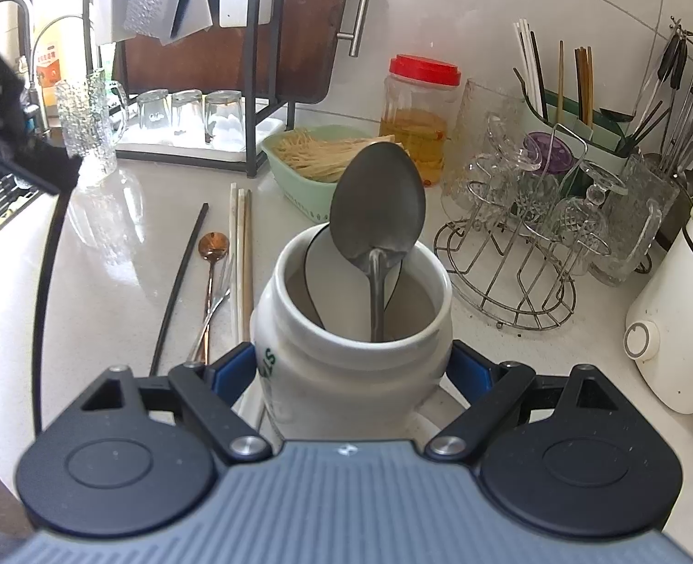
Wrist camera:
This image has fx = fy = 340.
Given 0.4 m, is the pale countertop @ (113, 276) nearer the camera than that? Yep
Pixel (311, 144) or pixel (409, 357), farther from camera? Pixel (311, 144)
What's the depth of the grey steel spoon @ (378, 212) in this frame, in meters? 0.105 m
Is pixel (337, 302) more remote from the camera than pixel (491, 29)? Nope
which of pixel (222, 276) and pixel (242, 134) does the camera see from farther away Pixel (242, 134)
